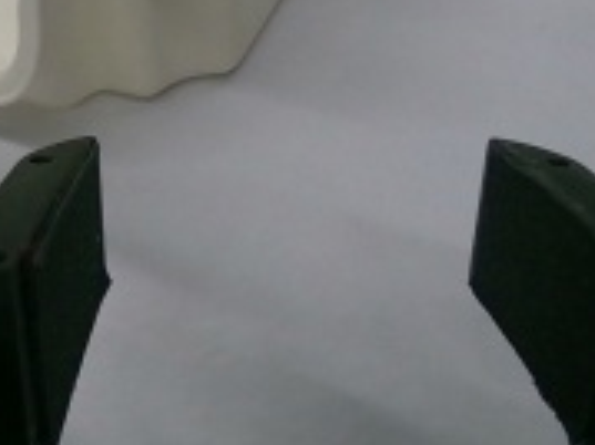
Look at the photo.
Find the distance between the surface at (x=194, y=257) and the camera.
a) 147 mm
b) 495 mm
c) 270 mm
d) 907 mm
a
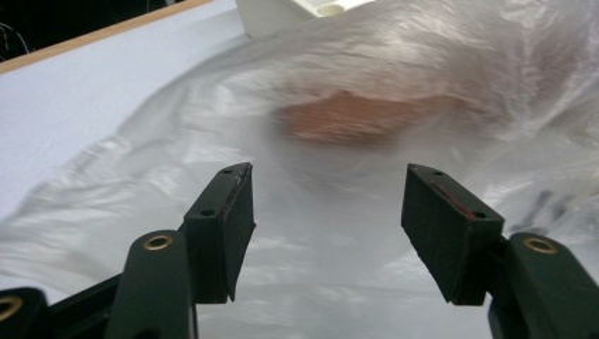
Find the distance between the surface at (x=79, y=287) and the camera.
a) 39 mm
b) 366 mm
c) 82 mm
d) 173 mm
d
